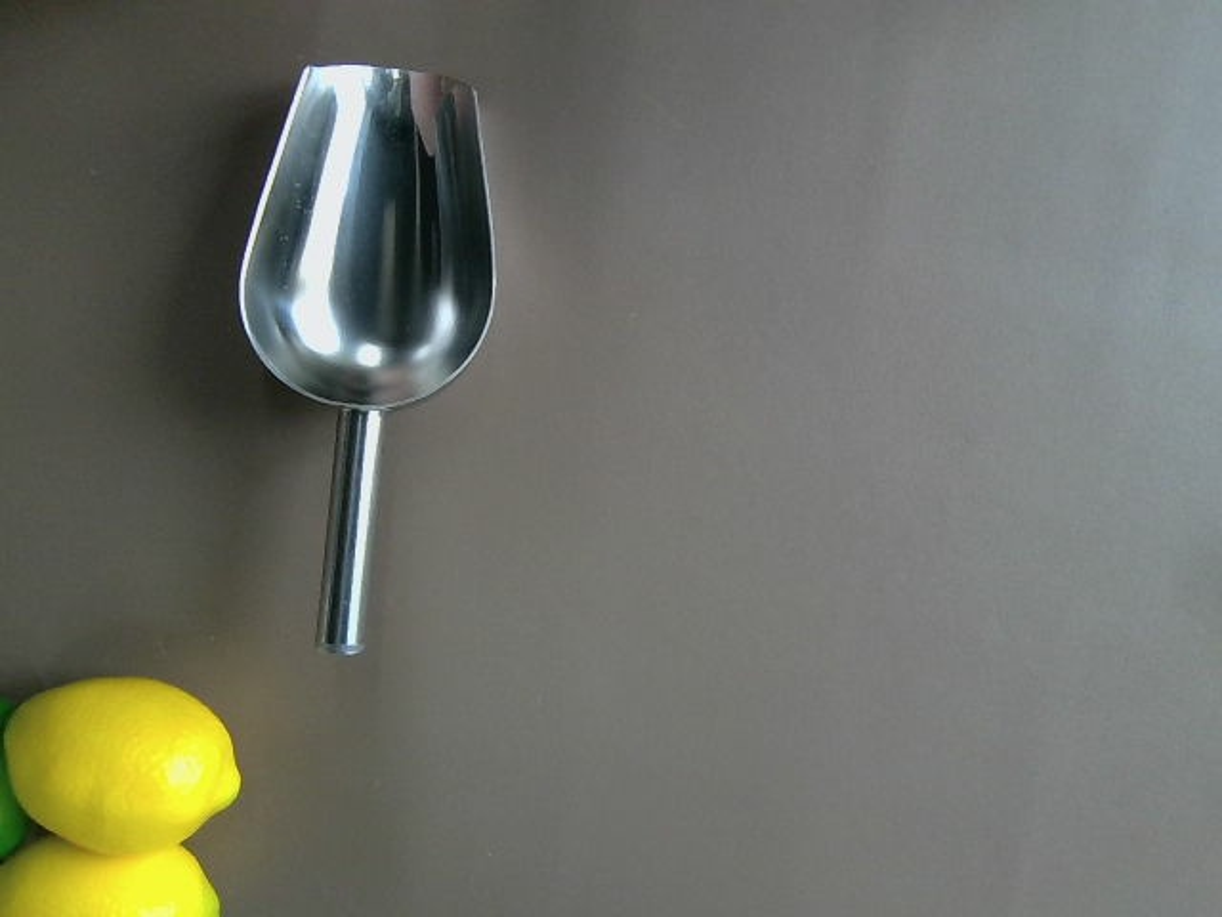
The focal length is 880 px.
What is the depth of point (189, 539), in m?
0.386
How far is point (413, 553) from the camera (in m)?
0.395
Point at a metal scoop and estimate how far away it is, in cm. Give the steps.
Pixel: (367, 266)
Edges: (245, 325), (449, 381)
Apparent size = √((449 - 245)² + (381 - 325)²) = 212 px
Actual size ≈ 8.0 cm
Distance from the camera = focal length × actual size / apparent size = 880 × 8.0 / 212 = 33.2 cm
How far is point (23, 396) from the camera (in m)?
0.375
